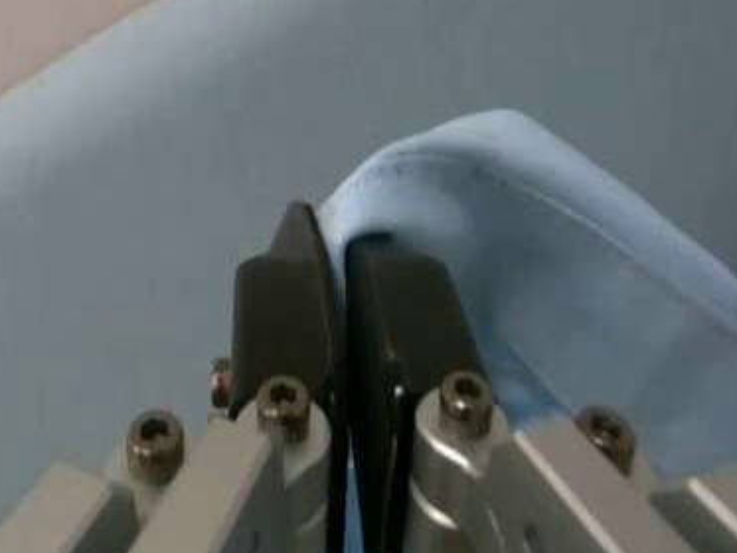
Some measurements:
* **lens-to-pixel (18, 425) distance:** 51.2 cm
* **depth at pixel (64, 328):** 48.7 cm
* **dist pixel (34, 239) to pixel (32, 374):** 9.4 cm
* **pixel (684, 143) distance to camera:** 51.7 cm
